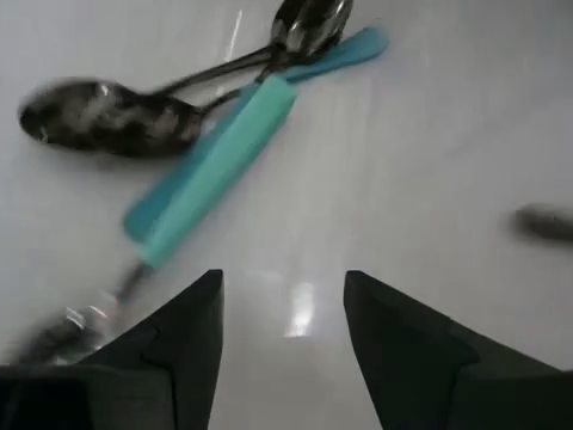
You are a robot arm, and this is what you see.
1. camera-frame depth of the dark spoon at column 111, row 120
16.1 cm
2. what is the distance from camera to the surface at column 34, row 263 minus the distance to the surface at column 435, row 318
7.9 cm
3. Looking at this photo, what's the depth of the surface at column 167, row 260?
16.8 cm
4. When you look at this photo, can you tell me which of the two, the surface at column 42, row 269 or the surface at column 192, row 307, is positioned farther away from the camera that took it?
The surface at column 42, row 269
